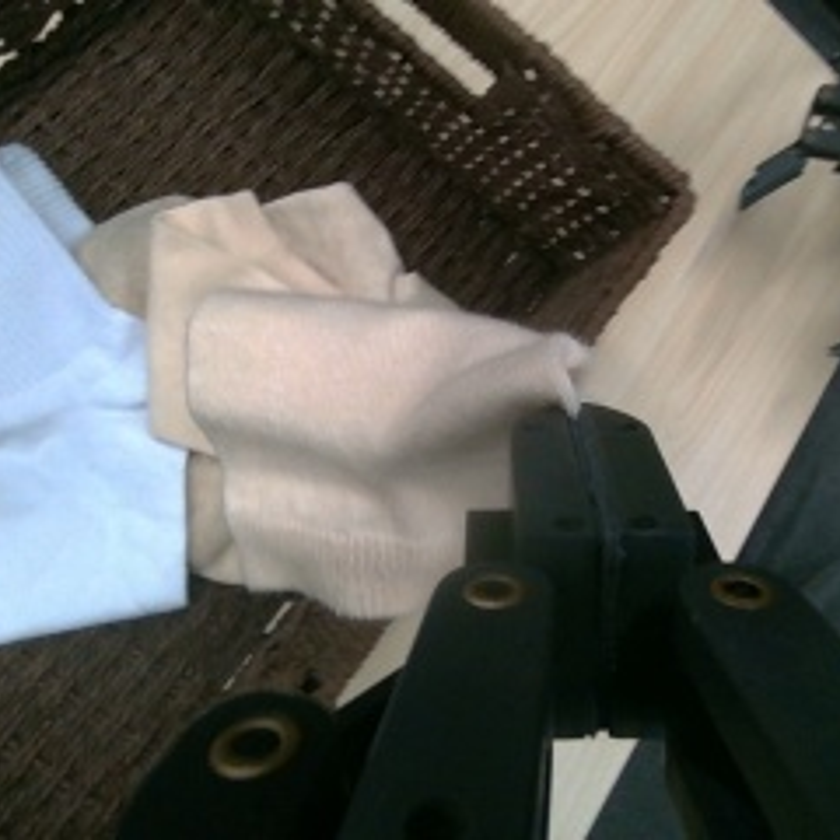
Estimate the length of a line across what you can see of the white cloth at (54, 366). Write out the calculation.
Actual size ≈ 18.5 cm
Endpoints: (54, 176), (54, 631)
Apparent size = 631 - 176 = 455 px
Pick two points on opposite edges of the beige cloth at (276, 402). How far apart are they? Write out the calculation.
Actual size ≈ 15.2 cm
Endpoints: (190, 531), (388, 238)
Apparent size = √((388 - 190)² + (531 - 238)²) = 354 px
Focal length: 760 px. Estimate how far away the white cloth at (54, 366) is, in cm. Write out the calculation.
Depth = focal length × actual size / apparent size = 760 × 18.5 / 455 = 30.9 cm
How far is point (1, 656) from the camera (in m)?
0.293
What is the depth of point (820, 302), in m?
0.478
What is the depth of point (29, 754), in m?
0.292
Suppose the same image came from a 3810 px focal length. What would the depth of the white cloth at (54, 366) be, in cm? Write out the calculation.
Depth = focal length × actual size / apparent size = 3810 × 18.5 / 455 = 154.9 cm
